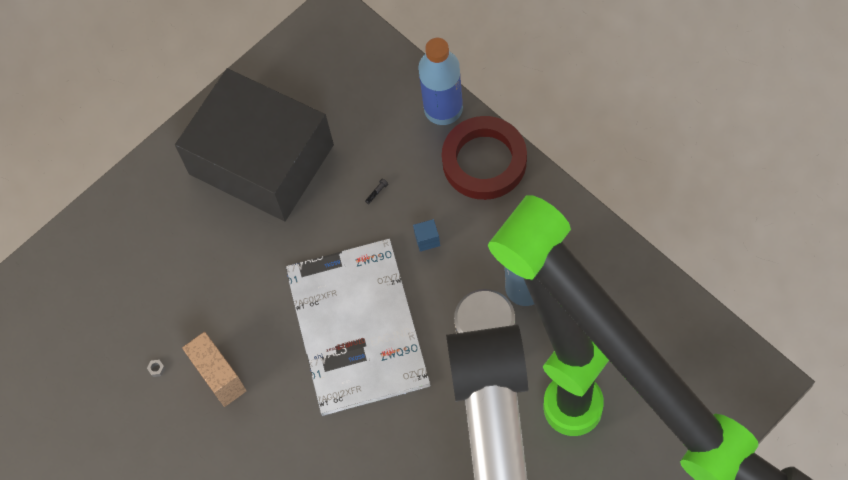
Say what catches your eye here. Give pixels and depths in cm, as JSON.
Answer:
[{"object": "book", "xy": [356, 327], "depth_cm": 181.5}, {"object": "block", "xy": [426, 235], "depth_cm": 183.6}]

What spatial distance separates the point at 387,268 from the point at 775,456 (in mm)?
1114

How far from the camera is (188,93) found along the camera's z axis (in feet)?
9.895

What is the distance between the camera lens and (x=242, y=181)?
1837mm

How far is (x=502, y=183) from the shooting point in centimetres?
187.1

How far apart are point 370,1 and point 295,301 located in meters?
1.383

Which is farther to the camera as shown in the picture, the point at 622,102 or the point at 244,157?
the point at 622,102

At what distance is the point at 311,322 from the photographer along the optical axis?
1822 mm

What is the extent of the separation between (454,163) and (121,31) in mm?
1439

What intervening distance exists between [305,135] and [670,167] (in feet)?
4.017

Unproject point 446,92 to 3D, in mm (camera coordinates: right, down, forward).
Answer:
(30, -195, 1857)

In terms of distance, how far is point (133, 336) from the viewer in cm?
184.4

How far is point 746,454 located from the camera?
1.440m

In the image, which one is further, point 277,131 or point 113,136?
point 113,136

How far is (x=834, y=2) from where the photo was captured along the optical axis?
9.853 ft

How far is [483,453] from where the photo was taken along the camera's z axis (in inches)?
42.05

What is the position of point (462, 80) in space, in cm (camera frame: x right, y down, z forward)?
(8.2, -33.9, 298.6)

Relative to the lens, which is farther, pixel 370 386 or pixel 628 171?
pixel 628 171
